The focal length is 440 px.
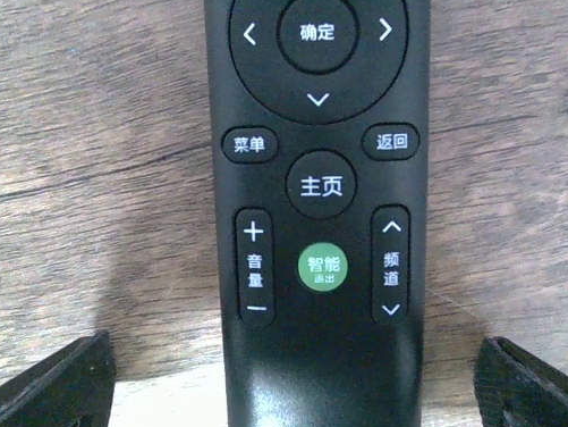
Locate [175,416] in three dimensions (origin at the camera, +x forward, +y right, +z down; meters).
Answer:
(0.102, -0.025, 0.046)

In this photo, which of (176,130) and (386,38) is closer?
(386,38)

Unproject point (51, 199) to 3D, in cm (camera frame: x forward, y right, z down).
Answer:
(9.4, -4.9, -0.3)

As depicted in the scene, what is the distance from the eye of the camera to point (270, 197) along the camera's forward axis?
0.246ft

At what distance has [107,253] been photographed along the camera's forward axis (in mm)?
96

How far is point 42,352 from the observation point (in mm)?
101

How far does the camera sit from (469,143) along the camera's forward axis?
88 millimetres

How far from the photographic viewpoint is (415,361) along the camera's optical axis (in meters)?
0.082

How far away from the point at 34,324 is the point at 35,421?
0.102ft

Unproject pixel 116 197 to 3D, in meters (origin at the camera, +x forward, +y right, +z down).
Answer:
(0.093, -0.035, -0.003)

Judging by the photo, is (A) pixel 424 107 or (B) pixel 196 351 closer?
(A) pixel 424 107

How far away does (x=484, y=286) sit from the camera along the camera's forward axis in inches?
3.66

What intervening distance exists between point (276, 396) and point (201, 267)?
3.1 centimetres

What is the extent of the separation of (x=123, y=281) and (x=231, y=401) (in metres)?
0.035

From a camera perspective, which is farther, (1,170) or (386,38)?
(1,170)

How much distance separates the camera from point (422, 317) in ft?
0.270

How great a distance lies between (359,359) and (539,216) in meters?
0.048

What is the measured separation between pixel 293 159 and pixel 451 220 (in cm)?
3.9

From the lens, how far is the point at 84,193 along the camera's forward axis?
0.308 ft

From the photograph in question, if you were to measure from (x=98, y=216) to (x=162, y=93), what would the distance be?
29 mm

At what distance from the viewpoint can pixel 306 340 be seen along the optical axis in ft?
0.262
